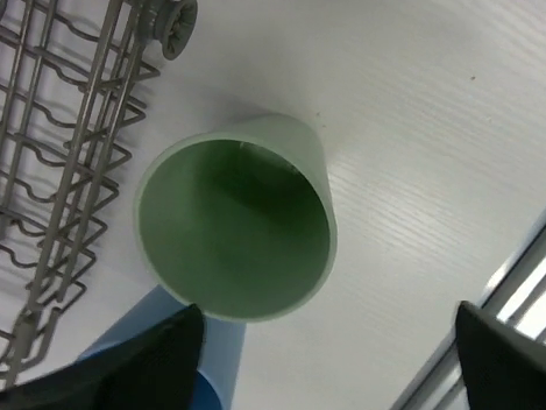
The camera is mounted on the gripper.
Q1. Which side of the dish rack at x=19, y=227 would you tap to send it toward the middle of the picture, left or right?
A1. left

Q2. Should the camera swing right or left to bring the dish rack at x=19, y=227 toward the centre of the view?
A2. left

